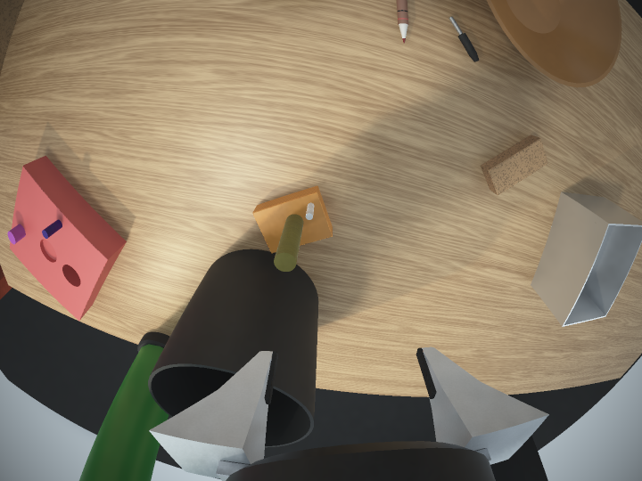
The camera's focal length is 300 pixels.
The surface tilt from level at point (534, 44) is 41 deg.
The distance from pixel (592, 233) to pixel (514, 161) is 4.5 in.
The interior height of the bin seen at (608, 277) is 3.1 in.
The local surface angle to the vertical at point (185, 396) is 0 deg.
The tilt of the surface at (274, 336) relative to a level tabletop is 90 deg.
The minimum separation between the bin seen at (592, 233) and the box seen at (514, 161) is 2.3 in.
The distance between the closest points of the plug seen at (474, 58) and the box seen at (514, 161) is 3.5 in.
